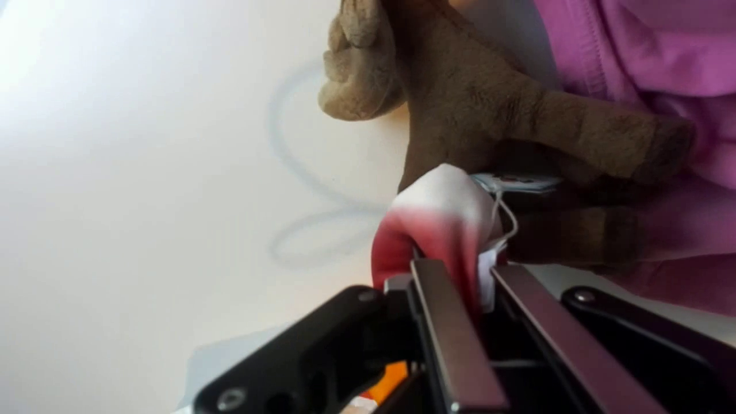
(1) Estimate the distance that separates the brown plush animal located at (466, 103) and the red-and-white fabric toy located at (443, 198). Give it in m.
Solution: They're about 0.069 m apart.
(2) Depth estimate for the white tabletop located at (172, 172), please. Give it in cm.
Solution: Roughly 31.8 cm.
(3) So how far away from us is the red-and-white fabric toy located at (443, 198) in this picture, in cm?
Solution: It's roughly 15.4 cm from the lens.
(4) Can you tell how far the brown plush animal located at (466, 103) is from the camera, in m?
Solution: Roughly 0.201 m.
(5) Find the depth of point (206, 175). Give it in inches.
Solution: Close to 12.2 in.
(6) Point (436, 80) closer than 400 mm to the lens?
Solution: Yep.
